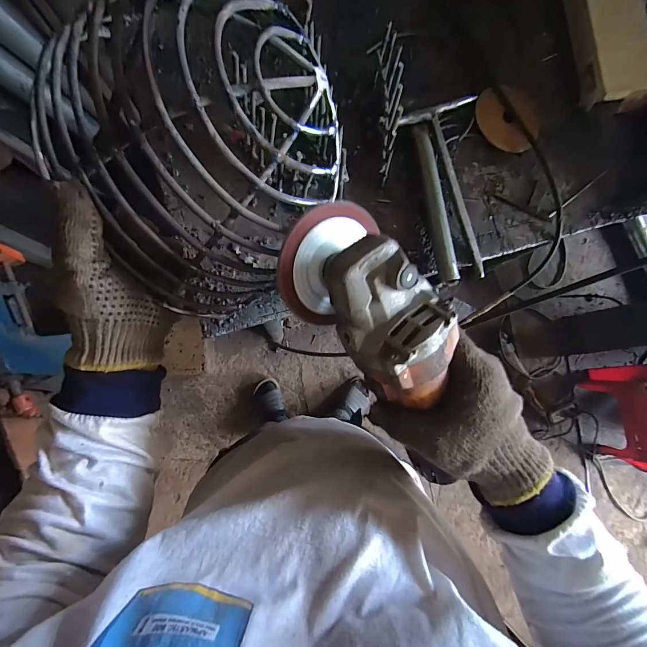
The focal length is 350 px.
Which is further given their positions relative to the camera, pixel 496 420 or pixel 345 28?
pixel 345 28

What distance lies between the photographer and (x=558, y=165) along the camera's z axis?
1.547ft

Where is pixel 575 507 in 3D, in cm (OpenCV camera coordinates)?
(18.4, 13.5, 24.3)

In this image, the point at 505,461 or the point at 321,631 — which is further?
the point at 505,461

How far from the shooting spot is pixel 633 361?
4.458 ft

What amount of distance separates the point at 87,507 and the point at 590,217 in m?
0.645

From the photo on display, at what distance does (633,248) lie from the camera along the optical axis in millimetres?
1388

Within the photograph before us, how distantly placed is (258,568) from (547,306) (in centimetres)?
154.1

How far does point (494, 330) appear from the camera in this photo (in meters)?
1.284

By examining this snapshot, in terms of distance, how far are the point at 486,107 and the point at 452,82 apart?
5.7 cm

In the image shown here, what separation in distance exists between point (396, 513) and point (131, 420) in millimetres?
230

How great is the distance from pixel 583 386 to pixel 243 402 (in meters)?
1.337

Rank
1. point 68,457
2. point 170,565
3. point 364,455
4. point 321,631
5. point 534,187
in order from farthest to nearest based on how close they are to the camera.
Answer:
1. point 534,187
2. point 364,455
3. point 68,457
4. point 170,565
5. point 321,631

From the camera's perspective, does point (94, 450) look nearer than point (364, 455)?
Yes

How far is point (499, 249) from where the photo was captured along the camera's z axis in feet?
1.484

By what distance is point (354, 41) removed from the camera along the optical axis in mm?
467

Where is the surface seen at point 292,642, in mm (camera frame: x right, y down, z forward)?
(-18, 183, 191)

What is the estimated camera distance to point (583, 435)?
1.332 metres

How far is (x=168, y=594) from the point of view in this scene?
0.201 m

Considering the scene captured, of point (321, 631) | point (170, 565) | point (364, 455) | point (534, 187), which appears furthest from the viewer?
point (534, 187)

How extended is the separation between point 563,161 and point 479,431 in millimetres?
431

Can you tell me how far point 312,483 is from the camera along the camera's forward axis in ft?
0.940

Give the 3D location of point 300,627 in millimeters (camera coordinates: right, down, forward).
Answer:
(-14, 184, 201)
